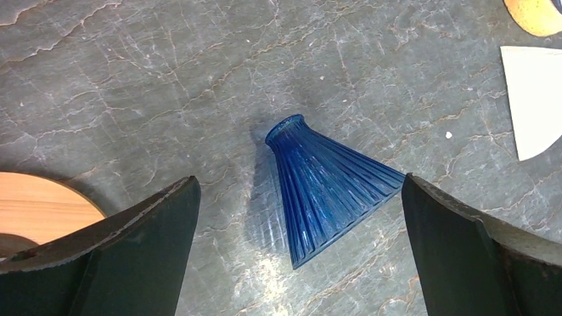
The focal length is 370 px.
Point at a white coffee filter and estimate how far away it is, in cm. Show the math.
Location: (538, 97)
Edge pixels: (539, 48), (554, 142)
Apparent span = √((554 - 539)² + (142 - 48)²) = 95 px
Real span ≈ 10.4 cm
Depth = focal length × real span / apparent span = 370 × 10.4 / 95 = 40.5 cm
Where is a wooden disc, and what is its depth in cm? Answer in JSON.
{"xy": [8, 207], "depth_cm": 17.8}
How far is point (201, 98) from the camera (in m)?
0.247
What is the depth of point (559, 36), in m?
0.423
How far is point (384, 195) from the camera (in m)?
0.201
